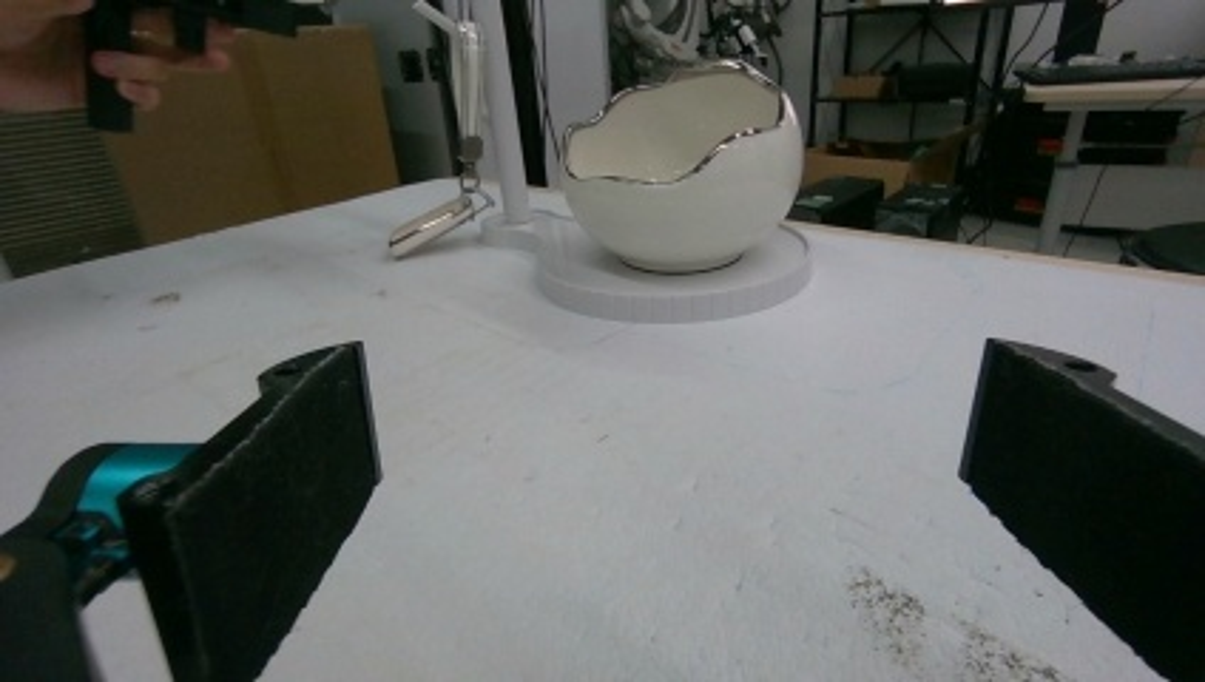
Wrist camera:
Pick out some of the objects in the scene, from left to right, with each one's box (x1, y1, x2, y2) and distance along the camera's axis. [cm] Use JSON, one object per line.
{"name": "cardboard box", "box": [105, 26, 398, 244], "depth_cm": 167.7}
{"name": "round white base", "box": [483, 213, 810, 324], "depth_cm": 36.7}
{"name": "white ceramic bowl", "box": [563, 63, 804, 273], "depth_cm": 29.2}
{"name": "cardboard box", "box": [801, 122, 983, 196], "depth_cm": 221.2}
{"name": "cardboard box", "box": [833, 74, 892, 99], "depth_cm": 274.9}
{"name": "keyboard", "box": [1015, 60, 1205, 85], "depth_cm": 109.2}
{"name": "black stool", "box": [1120, 222, 1205, 276], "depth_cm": 86.0}

